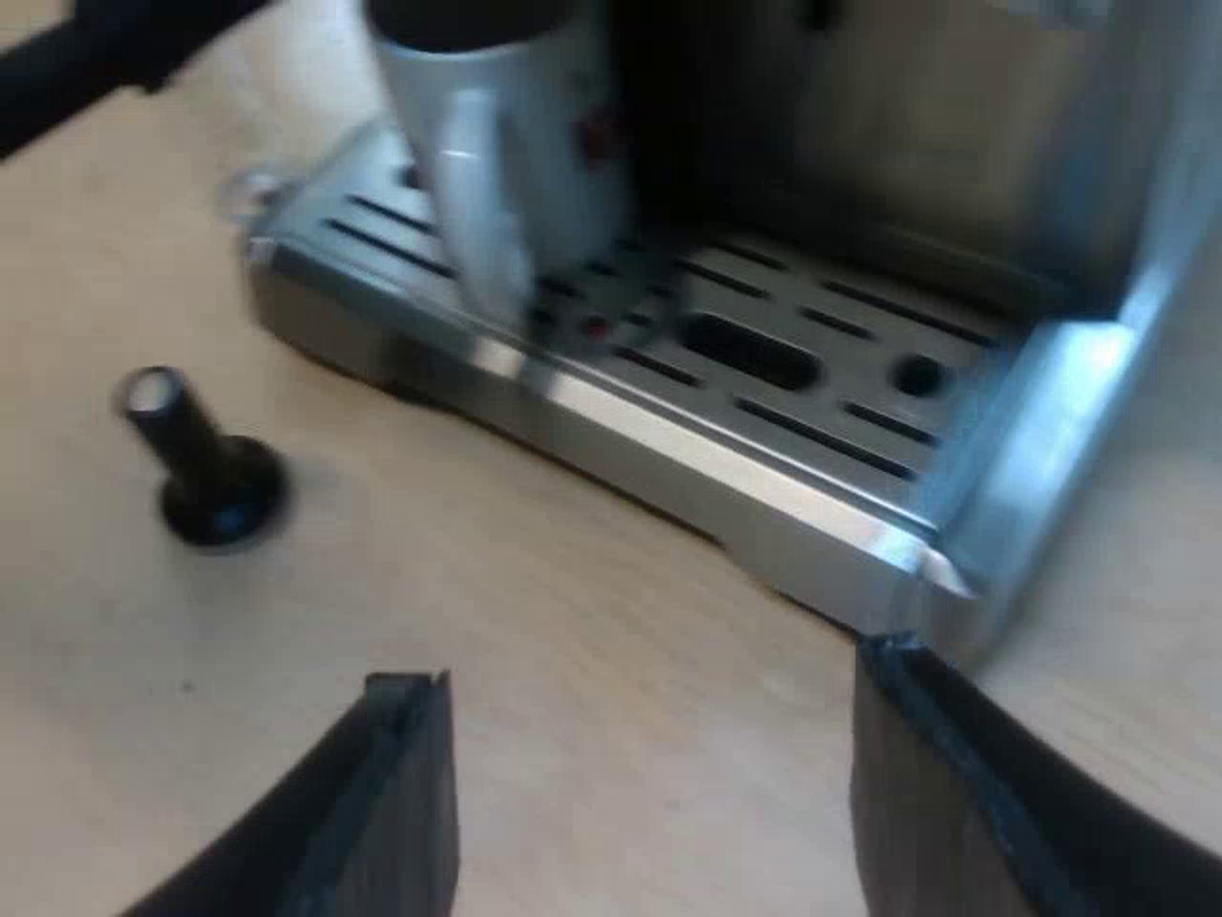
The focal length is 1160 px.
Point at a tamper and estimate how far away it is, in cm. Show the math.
Position in the image: (199, 469)
Endpoints: (172, 369), (245, 540)
Size in the image = sqrt((245 - 172)^2 + (540 - 369)^2) = 186 px
Physical size ≈ 7.1 cm
Distance from the camera = focal length * physical size / size in the image = 1160 * 7.1 / 186 = 44.3 cm
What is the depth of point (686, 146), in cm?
45.5
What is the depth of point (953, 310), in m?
0.407
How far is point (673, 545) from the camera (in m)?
0.427
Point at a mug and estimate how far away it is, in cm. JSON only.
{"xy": [508, 153], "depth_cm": 39.7}
